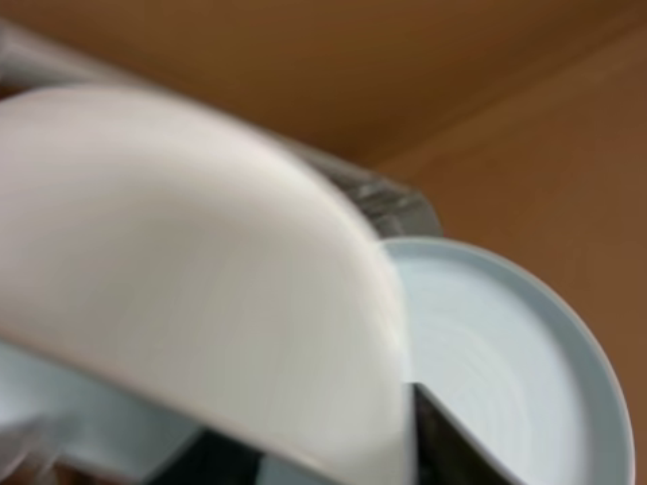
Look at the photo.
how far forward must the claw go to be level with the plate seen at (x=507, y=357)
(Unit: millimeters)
99 mm
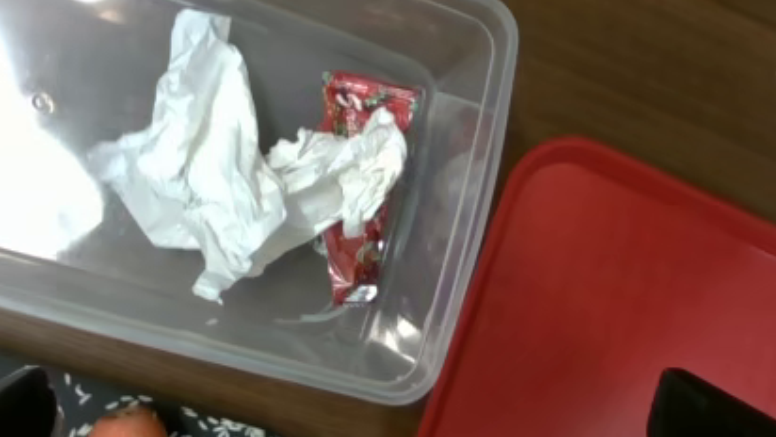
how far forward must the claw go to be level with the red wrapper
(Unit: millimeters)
263 mm
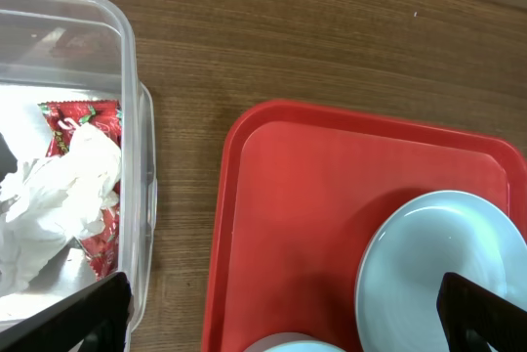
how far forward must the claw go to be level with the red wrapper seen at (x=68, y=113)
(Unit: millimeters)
139 mm
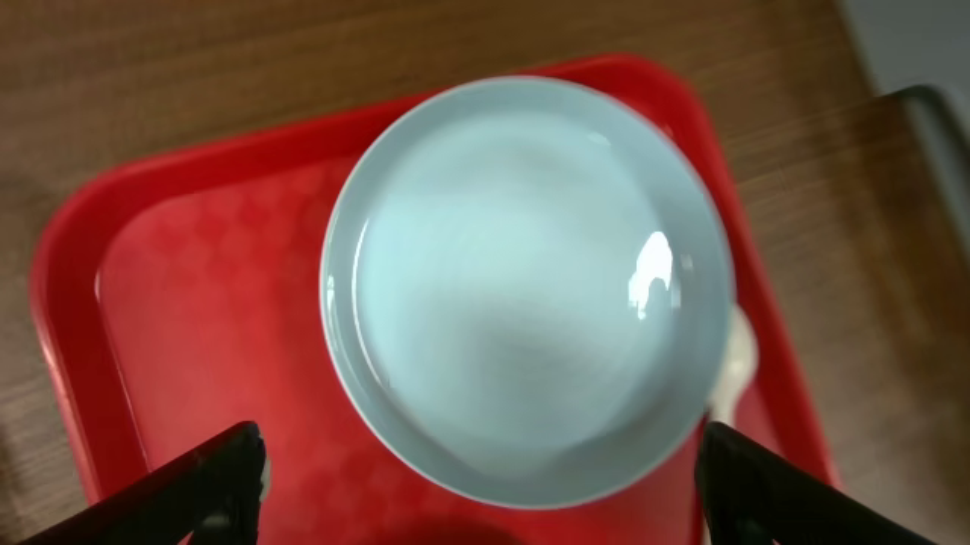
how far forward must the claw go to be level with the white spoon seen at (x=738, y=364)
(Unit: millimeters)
126 mm
